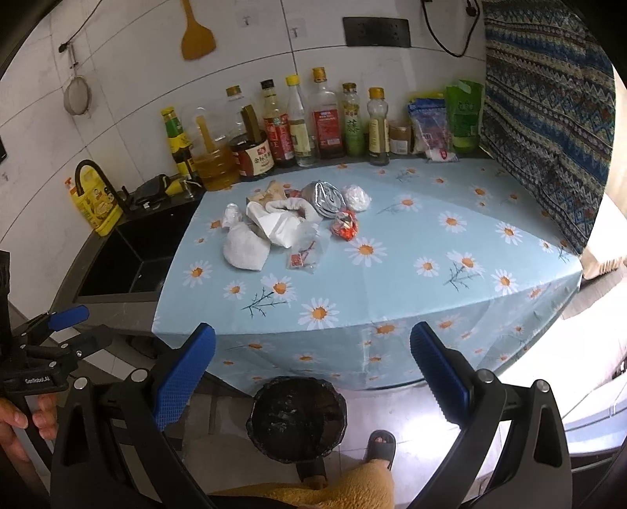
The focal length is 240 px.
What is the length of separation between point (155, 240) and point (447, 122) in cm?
98.1

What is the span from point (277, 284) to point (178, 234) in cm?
50.2

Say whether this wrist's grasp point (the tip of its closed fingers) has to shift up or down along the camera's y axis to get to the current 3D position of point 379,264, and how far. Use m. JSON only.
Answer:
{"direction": "up", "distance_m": 0.029}

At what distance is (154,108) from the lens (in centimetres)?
49.0

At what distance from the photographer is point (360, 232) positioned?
16.23 inches

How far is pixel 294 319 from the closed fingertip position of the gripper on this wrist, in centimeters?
20.1

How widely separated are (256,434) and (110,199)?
88.2 cm

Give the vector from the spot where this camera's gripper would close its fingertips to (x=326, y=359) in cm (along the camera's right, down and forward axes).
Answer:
(2.8, 14.4, 28.0)

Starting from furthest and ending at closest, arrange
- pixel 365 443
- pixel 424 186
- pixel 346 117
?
pixel 365 443 → pixel 346 117 → pixel 424 186

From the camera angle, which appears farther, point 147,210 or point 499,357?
point 147,210

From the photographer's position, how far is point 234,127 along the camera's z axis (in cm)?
51.5

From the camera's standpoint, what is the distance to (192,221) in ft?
1.729

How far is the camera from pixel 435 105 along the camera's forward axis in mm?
484

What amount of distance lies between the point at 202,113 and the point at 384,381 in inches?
32.89

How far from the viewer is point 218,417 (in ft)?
3.083

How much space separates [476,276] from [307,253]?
27.2 centimetres

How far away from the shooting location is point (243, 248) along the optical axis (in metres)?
0.378

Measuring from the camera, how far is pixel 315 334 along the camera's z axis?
0.321 meters

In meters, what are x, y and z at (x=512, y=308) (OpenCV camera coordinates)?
(0.366, 0.088, 0.315)

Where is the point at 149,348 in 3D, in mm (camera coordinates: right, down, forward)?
(-413, 227, 485)

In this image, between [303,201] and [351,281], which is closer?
[351,281]

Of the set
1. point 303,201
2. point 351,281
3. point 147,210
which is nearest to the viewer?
point 351,281

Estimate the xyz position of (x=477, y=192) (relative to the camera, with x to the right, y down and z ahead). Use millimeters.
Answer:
(382, -154, 439)

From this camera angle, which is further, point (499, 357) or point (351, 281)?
point (499, 357)

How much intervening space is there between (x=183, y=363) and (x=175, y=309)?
0.340m

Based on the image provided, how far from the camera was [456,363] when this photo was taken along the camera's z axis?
7.4 centimetres

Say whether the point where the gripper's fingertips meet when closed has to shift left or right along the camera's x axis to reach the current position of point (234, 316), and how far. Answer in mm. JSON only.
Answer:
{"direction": "left", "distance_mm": 114}
